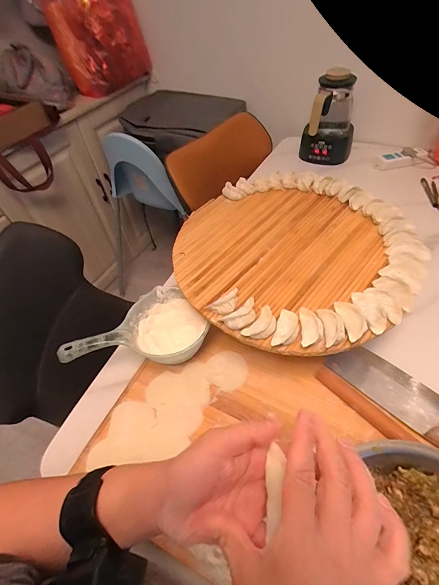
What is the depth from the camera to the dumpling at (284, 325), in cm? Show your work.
Edge pixels: (285, 309), (274, 346)
Real span across the view ≈ 6.0 cm
Span in the image = √((285 − 274)² + (346 − 309)²) = 39 px
Focal length ≈ 300 px
Depth = focal length × real span ÷ span in the image = 300 × 6.0 ÷ 39 = 46.2 cm
